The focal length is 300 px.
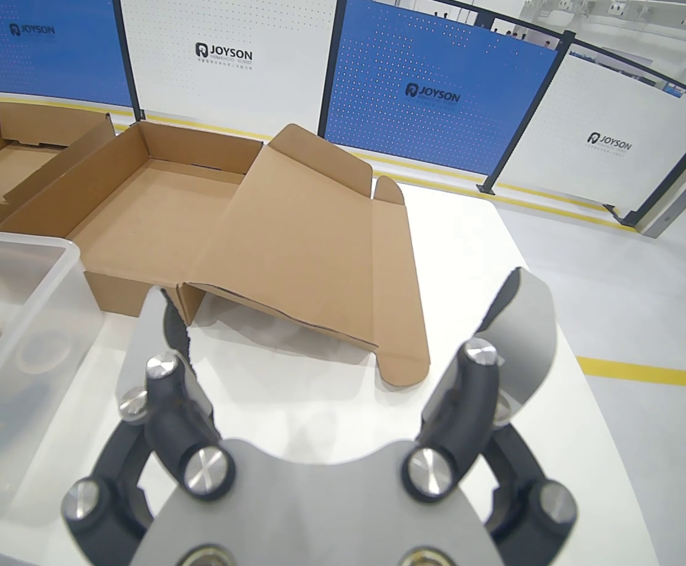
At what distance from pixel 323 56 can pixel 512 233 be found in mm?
1809

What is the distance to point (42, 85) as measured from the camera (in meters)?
2.02

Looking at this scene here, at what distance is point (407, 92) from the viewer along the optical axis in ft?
6.87

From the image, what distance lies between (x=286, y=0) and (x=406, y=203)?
2066 mm

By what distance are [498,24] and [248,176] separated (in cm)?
246.5

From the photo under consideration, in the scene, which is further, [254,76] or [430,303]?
[254,76]

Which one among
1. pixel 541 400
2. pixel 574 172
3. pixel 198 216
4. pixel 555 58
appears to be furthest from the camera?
pixel 574 172

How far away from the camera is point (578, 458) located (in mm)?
296

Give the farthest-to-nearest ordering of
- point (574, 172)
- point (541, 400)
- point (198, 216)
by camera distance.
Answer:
point (574, 172) → point (198, 216) → point (541, 400)

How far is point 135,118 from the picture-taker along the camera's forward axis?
7.294 feet

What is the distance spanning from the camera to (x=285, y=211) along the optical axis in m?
0.38

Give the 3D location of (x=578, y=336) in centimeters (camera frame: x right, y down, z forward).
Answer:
(121.5, 27.8, 155.6)

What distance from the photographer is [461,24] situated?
178.5 centimetres

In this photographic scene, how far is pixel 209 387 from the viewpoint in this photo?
0.879ft

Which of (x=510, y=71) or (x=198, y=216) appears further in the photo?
(x=510, y=71)

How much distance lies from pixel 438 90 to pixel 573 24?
5.677 feet

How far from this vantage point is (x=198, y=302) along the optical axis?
0.31 m

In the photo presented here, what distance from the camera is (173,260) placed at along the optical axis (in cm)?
35.4

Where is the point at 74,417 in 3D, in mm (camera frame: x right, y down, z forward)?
(-226, 114, 225)

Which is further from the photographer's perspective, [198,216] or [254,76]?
[254,76]

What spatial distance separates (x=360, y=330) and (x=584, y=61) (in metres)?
2.70

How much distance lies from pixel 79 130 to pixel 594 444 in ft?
2.74

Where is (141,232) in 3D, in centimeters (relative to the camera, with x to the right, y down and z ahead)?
(-27.0, -6.7, 37.1)
